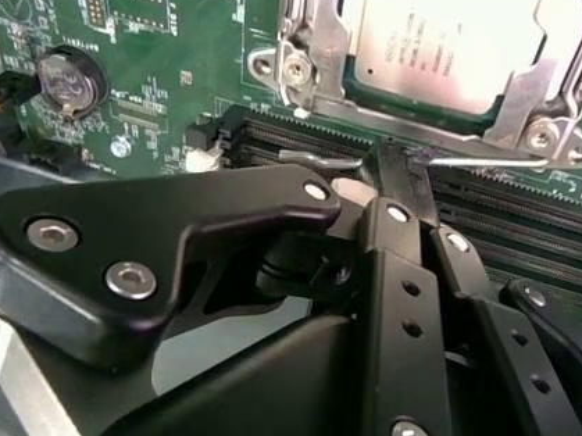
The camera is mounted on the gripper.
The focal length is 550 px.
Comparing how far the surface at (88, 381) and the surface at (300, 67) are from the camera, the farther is the surface at (300, 67).
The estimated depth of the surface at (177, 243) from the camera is 8.3 centimetres.
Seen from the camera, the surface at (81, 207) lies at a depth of 8.2 centimetres.
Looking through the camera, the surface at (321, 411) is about 7.1 centimetres away.
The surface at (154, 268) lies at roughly 7.7 centimetres from the camera.
